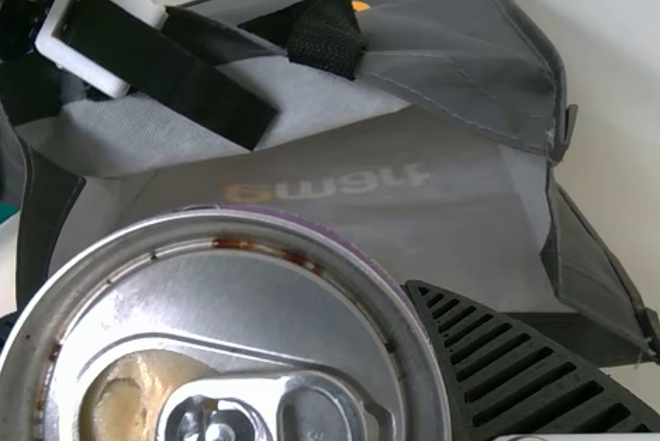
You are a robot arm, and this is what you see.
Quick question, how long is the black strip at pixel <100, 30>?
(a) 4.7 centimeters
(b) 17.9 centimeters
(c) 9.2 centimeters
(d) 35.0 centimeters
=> c
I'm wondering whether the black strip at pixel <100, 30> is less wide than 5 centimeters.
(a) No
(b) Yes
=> b
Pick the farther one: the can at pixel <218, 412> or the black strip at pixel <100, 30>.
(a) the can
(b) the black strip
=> b
